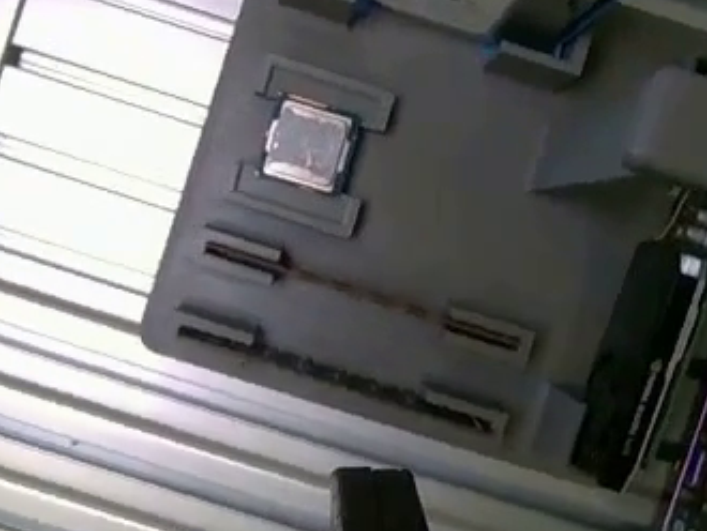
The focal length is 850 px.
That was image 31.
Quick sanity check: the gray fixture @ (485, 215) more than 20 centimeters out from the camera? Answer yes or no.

Yes.

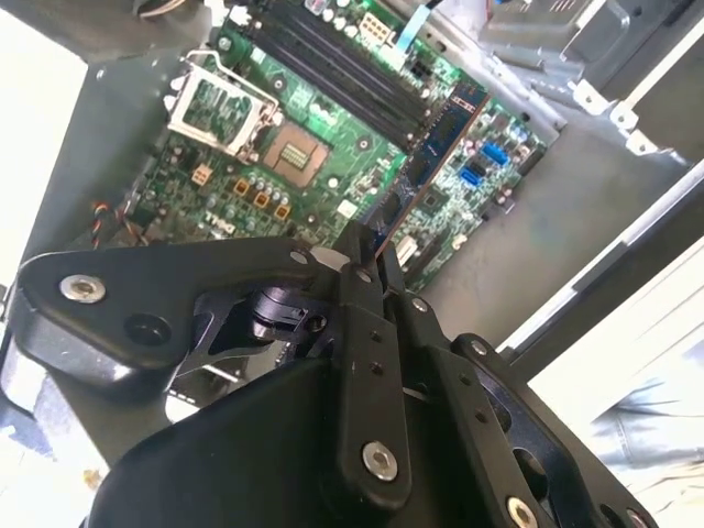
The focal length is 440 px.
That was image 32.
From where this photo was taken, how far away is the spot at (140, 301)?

7.4 centimeters from the camera.

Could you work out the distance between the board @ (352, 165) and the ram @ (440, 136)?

I'd say 21.0 centimeters.

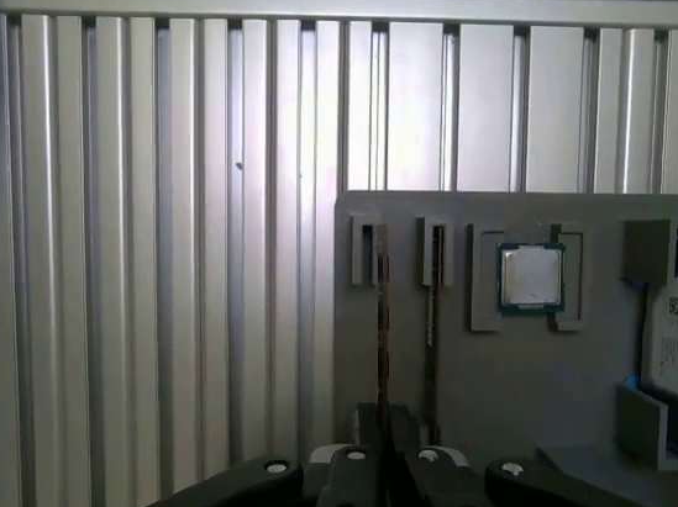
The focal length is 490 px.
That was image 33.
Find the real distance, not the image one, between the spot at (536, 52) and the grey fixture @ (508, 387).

I'd say 18.7 centimeters.

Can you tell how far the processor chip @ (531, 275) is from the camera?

Estimated at 25.4 centimeters.

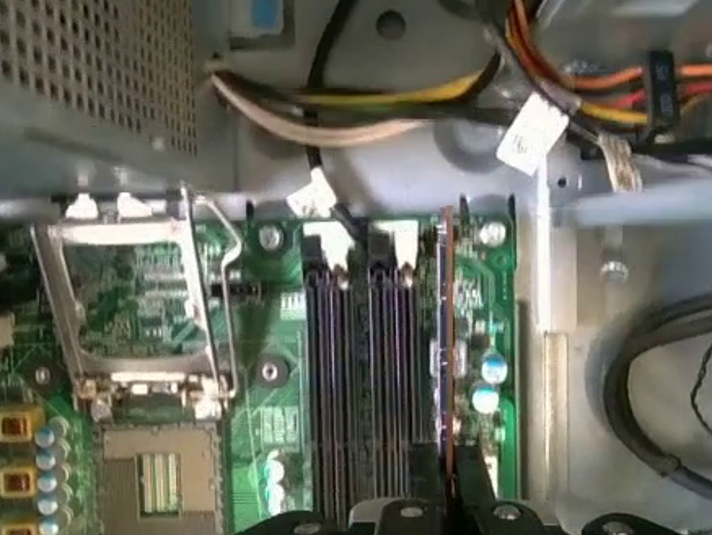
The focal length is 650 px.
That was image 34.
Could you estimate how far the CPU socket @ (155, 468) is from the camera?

The camera is 21.7 centimeters from the CPU socket @ (155, 468).

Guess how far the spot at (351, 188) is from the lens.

The spot at (351, 188) sits about 21.8 centimeters away.

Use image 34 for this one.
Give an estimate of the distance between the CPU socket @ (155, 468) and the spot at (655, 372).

Around 17.5 centimeters.

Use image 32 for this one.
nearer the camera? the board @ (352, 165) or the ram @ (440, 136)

Closer: the ram

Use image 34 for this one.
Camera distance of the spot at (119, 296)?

Looks like 21.5 centimeters.

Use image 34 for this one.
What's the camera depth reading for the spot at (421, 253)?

Depth: 20.4 centimeters.

